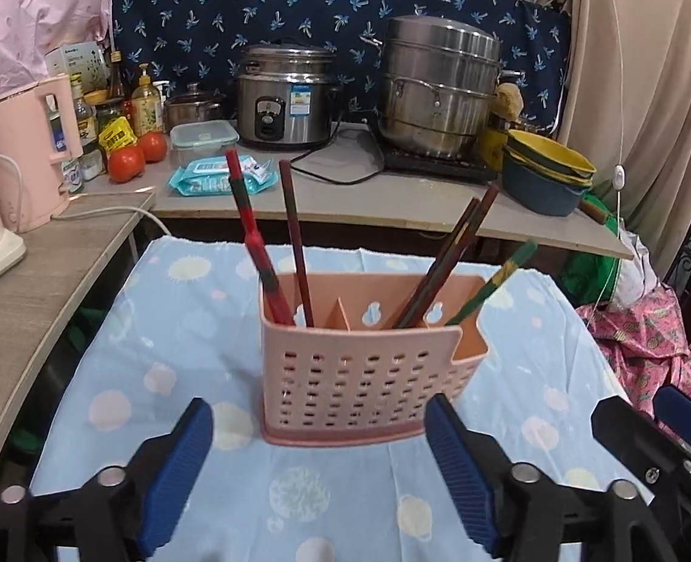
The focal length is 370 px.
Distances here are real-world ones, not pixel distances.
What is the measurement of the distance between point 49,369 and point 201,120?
0.76 meters

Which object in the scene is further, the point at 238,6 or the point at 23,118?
the point at 238,6

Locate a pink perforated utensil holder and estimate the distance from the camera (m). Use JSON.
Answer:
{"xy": [364, 374], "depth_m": 0.261}

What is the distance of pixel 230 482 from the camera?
267 mm

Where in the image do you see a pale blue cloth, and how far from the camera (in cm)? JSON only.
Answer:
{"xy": [316, 544], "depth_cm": 23.7}

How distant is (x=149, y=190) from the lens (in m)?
0.65

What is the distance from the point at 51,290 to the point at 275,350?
342 mm

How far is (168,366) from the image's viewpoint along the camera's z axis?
0.35 meters

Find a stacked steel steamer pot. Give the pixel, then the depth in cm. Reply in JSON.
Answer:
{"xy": [440, 90], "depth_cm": 69.4}

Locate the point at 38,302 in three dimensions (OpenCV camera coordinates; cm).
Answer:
(-37.0, 2.1, 33.8)

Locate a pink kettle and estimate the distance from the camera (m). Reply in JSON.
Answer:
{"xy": [25, 162], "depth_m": 0.406}

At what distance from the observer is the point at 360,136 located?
1.03 m

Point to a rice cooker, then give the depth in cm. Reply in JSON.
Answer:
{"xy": [286, 102], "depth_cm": 77.4}

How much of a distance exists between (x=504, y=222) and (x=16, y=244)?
2.835ft

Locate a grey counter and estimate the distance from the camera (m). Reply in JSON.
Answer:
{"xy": [376, 199], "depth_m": 0.689}

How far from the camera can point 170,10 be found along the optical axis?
2.662 ft

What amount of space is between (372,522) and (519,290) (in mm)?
439

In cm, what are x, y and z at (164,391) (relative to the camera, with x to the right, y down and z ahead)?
(-17.6, 10.7, 32.2)

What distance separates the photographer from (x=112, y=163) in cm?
64.7

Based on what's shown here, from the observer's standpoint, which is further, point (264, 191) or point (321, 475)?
point (264, 191)

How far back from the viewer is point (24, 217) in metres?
0.44

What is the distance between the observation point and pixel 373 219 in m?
0.63

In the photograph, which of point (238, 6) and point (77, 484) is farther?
point (238, 6)
